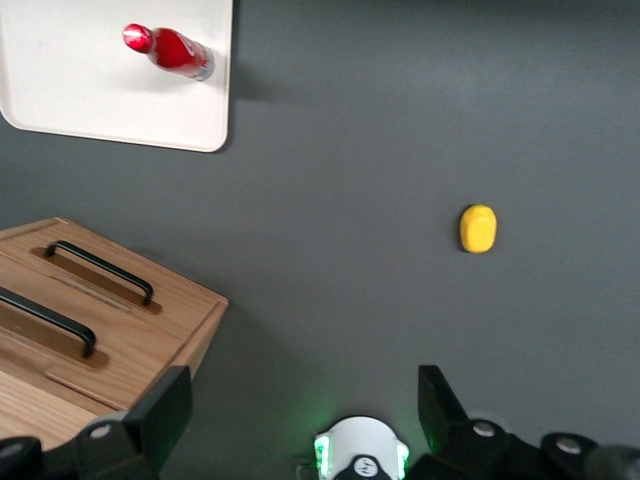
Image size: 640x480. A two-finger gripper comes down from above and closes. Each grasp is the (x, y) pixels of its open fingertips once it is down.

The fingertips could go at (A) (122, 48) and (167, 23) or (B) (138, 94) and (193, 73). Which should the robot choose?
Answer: A

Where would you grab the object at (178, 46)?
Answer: [[128, 15], [161, 73]]

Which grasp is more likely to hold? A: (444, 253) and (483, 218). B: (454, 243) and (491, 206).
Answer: B

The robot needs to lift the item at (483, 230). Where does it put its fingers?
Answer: [[450, 227], [499, 230]]

